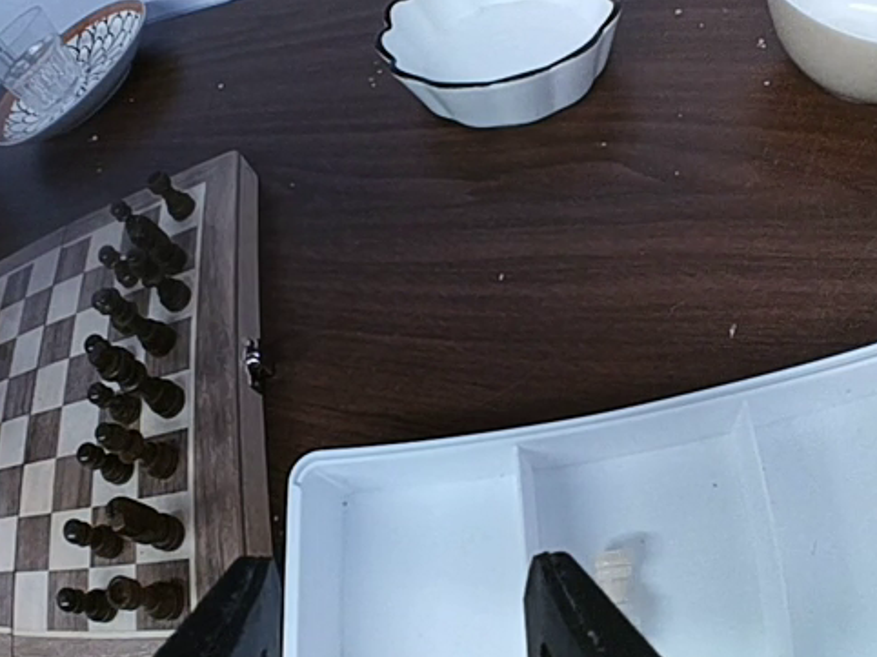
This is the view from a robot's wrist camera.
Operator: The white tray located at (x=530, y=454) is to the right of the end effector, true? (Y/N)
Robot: Y
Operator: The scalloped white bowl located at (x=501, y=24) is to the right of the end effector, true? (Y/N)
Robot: Y
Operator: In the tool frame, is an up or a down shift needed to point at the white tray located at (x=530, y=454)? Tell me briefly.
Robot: Go down.
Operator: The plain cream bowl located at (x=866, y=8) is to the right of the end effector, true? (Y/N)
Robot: Y
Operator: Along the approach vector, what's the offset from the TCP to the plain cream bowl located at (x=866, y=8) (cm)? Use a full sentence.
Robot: The forward offset of the plain cream bowl located at (x=866, y=8) from the gripper's fingertips along the gripper's pointing direction is 22.9cm.
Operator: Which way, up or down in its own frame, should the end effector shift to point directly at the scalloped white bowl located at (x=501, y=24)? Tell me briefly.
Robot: It's up in the gripper's frame.
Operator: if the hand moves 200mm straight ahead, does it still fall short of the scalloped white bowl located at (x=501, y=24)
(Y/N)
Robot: Y
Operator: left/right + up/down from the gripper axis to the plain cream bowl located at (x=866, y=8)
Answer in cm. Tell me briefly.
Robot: Go 26.4cm right and 11.3cm up.
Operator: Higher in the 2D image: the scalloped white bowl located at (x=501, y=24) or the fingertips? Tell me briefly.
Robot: The scalloped white bowl located at (x=501, y=24) is higher in the 2D image.
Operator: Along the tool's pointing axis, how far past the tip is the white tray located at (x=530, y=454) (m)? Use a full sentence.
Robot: The white tray located at (x=530, y=454) lies ahead of the gripper tips, along the gripper axis, by 0.099m.
